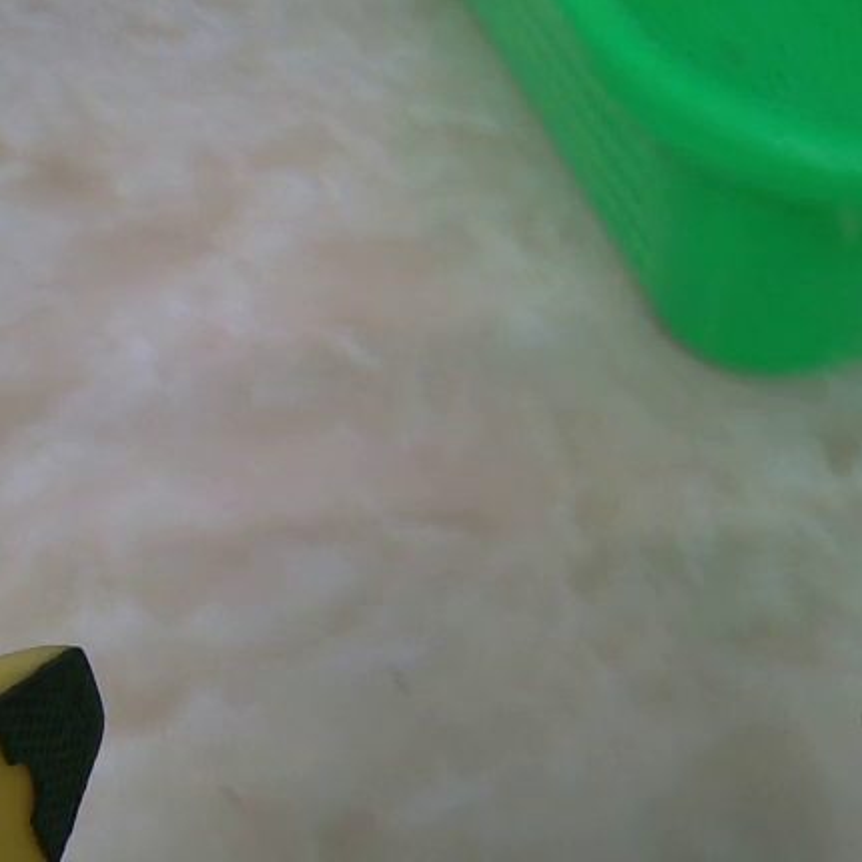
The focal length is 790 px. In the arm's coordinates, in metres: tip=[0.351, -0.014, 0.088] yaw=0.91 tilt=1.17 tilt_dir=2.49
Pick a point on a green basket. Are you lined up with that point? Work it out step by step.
Green basket: at (792, 49)
Spot straight below the gripper: (489, 835)
Offset right in the picture: about 0.133 m
Offset up in the picture: about 0.290 m
Picture right, in the arm's axes = (cos(yaw), sin(yaw)) = (cos(0.91), sin(0.91)) = (0.614, 0.790)
Picture up, in the arm's axes = (-sin(yaw), cos(yaw)) = (-0.790, 0.614)
Move = offset right * picture right + offset up * picture up = 0.133 * (0.614, 0.790) + 0.290 * (-0.790, 0.614) = (-0.147, 0.283) m
Goal = tip + move = (0.351, -0.014) + (-0.147, 0.283) = (0.204, 0.269) m
Length of the move = sqrt((-0.147)^2 + 0.283^2) = 0.319 m
Lined up (within 0.02 m)? 0.319 >= 0.02, so no
